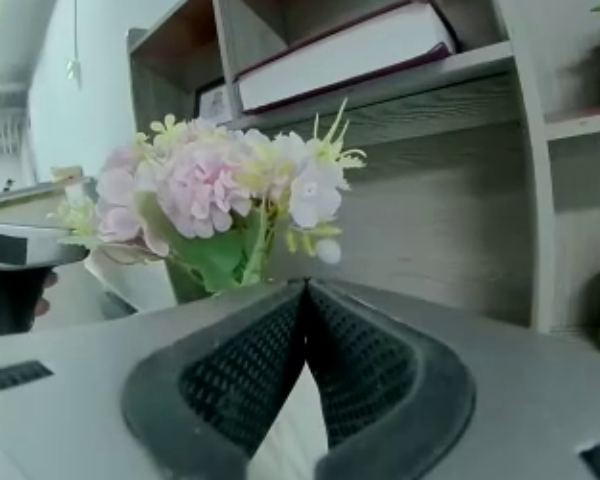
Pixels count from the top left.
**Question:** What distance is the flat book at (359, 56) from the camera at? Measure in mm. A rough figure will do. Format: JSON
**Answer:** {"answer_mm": 193}

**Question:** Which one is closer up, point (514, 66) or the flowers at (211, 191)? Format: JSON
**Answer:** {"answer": "flowers at (211, 191)"}

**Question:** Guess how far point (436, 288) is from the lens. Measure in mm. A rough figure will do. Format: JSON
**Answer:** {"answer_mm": 407}

